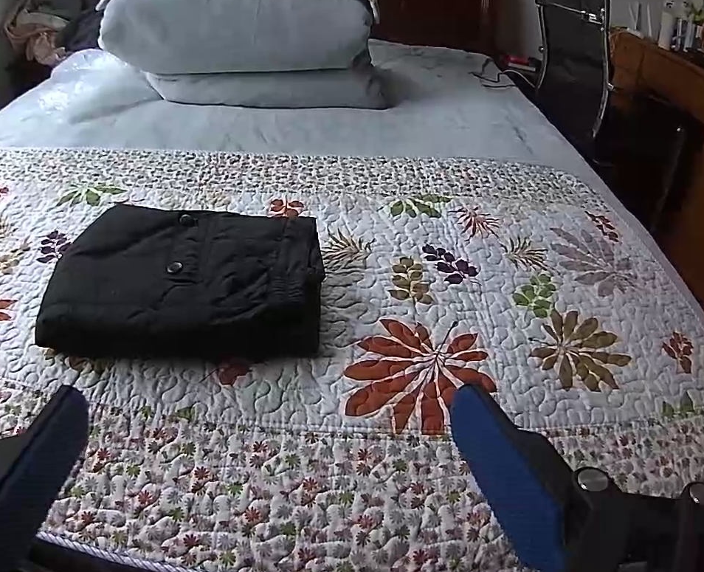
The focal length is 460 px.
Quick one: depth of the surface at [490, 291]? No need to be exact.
approx. 61 cm
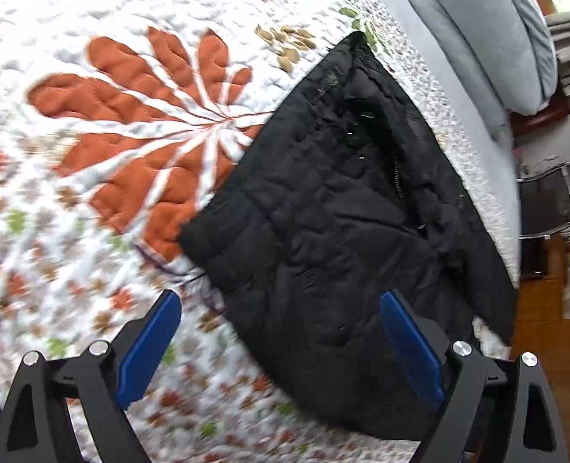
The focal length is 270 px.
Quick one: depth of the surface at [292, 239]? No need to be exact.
approx. 17 cm
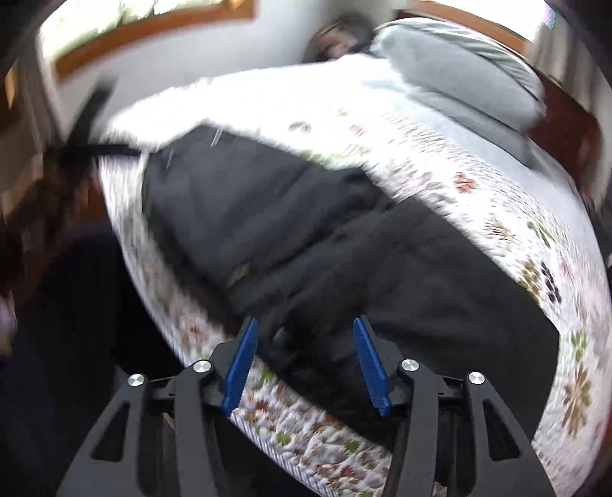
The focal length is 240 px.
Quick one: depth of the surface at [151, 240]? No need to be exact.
approx. 24 cm
